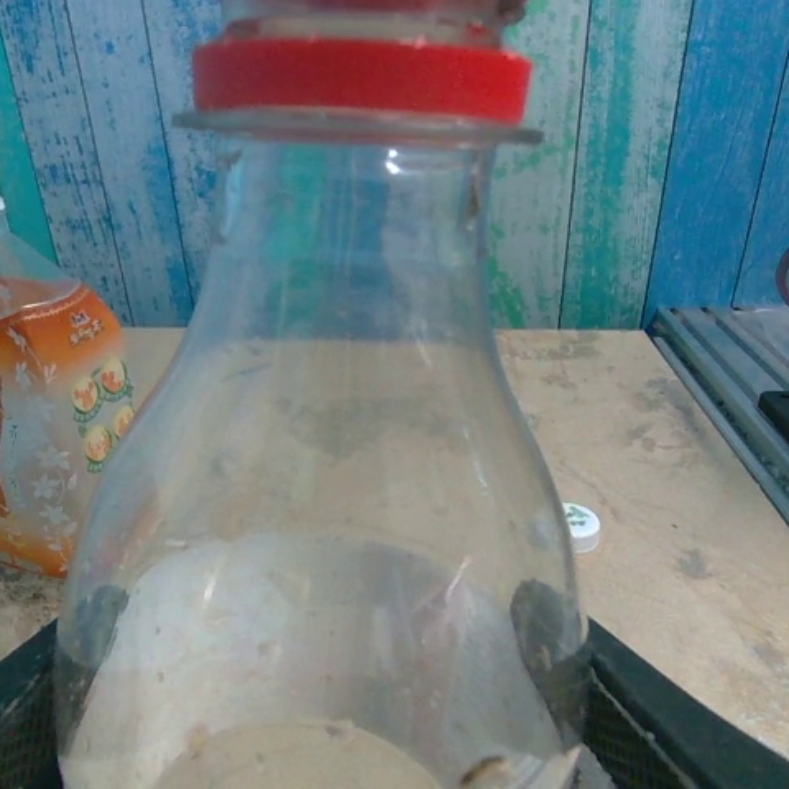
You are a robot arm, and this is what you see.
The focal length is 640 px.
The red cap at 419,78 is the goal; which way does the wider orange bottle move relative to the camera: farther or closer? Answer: closer
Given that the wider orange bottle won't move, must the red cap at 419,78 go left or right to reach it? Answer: left
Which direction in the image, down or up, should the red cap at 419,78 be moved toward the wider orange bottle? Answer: down
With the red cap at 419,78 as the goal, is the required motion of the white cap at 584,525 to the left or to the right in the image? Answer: left
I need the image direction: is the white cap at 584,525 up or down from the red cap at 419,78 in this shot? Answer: down
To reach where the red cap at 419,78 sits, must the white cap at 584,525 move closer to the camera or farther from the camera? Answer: closer
